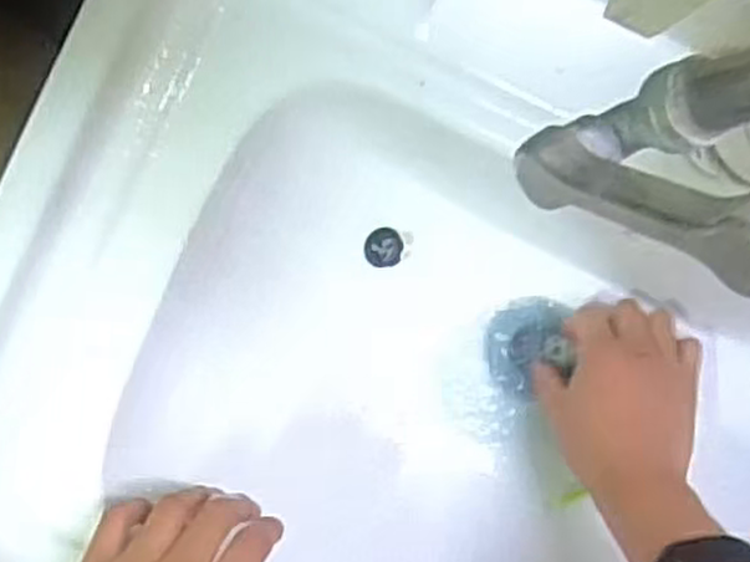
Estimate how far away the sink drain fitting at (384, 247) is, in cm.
60.9
